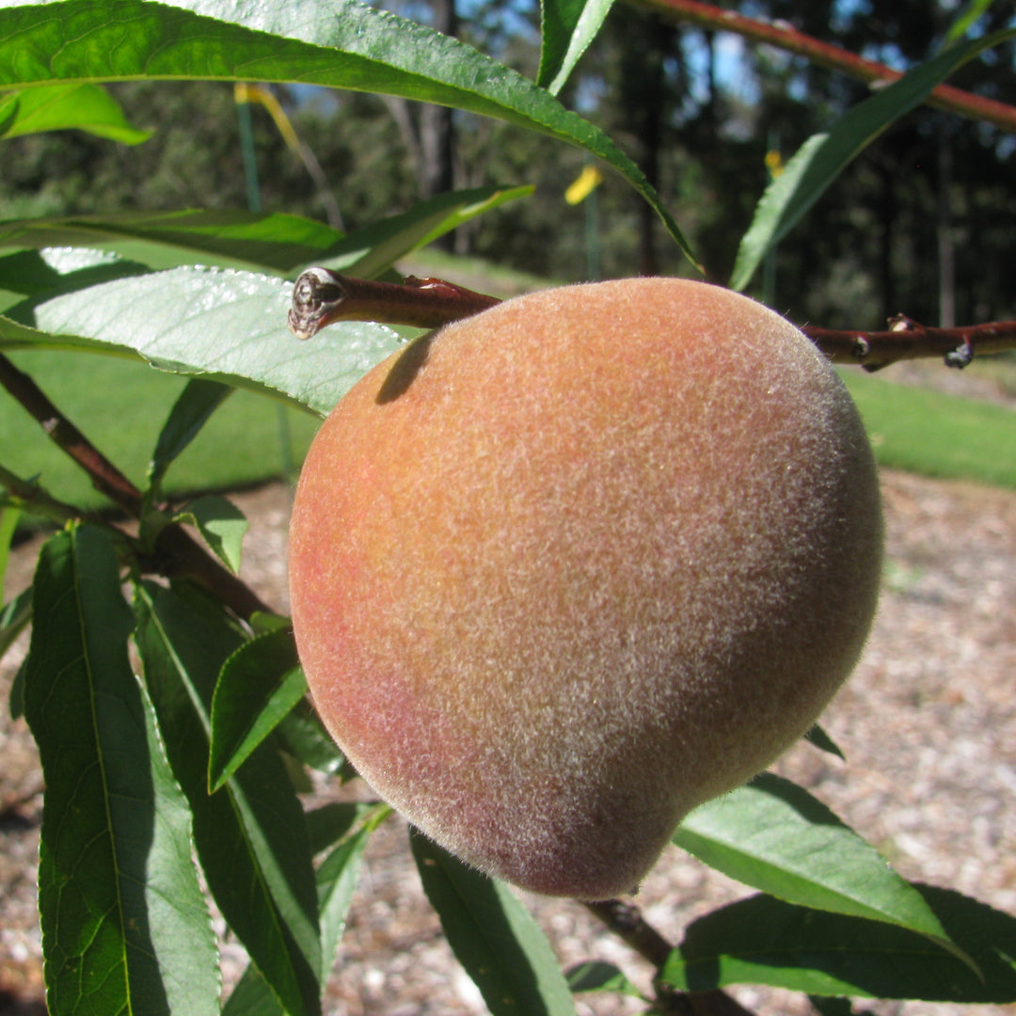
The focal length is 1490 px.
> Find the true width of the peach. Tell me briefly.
My estimate is 6.5 centimeters.
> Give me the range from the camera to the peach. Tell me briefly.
Looks like 15.1 centimeters.
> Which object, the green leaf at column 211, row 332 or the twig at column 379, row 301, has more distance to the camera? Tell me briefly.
The green leaf is the farther one.
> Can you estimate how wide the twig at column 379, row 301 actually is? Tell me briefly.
Somewhere near 0.4 centimeters.
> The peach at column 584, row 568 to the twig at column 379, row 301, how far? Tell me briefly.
Roughly 3.6 centimeters.
